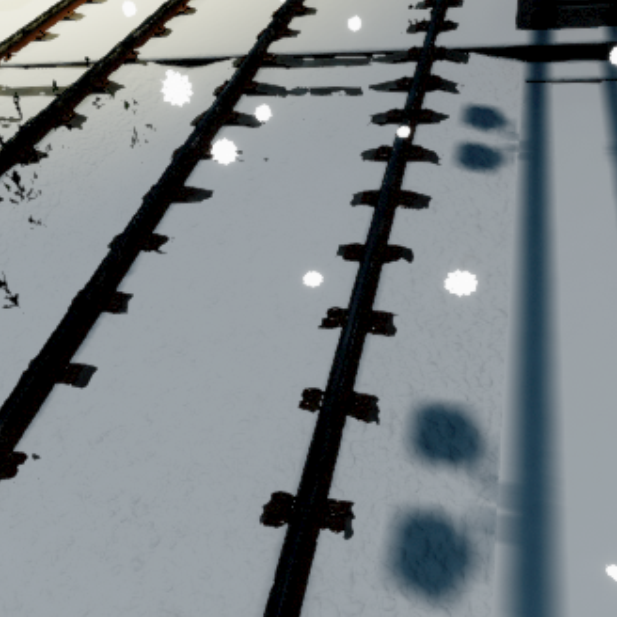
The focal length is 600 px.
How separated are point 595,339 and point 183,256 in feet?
10.7

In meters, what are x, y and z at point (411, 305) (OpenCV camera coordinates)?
(0.74, 0.01, 4.50)

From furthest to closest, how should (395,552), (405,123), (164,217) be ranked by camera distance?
(405,123) → (164,217) → (395,552)

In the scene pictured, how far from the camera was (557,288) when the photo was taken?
4724 mm

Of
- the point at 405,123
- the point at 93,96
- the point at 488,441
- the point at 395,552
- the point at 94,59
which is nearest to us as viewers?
the point at 395,552

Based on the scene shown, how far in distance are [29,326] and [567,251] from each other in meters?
4.32

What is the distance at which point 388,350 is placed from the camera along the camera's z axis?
4.15 metres

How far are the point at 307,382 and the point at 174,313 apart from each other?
4.43ft

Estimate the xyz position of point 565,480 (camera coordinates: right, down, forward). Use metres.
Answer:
(1.47, 1.00, 3.43)

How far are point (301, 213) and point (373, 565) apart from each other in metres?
3.37

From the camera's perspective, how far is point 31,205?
20.6 ft

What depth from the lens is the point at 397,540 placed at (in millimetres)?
3098

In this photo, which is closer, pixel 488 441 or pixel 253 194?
pixel 488 441

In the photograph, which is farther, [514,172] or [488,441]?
[514,172]

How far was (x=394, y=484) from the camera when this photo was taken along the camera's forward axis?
3.34 meters

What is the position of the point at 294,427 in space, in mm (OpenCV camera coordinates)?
(-91, 756, 3682)

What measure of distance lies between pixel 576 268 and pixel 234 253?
2.72 meters

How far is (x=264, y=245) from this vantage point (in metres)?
5.26

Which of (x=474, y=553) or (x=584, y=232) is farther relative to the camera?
(x=584, y=232)

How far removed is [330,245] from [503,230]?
56.5 inches

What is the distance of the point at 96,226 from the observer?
5.73 meters

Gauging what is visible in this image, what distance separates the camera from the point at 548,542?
3.16 m

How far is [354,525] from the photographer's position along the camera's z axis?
10.3ft
